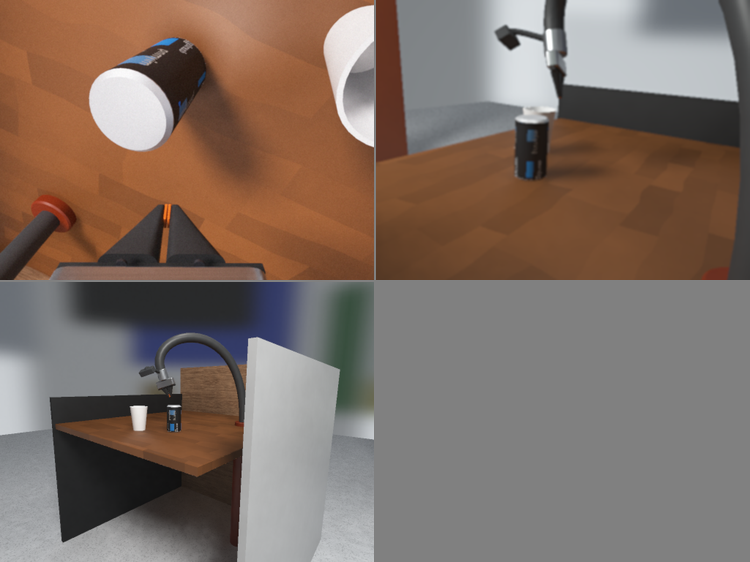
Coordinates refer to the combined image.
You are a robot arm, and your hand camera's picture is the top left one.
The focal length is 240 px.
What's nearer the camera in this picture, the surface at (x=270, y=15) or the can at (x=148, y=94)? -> the can at (x=148, y=94)
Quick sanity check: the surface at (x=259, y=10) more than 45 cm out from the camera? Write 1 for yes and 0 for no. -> 0
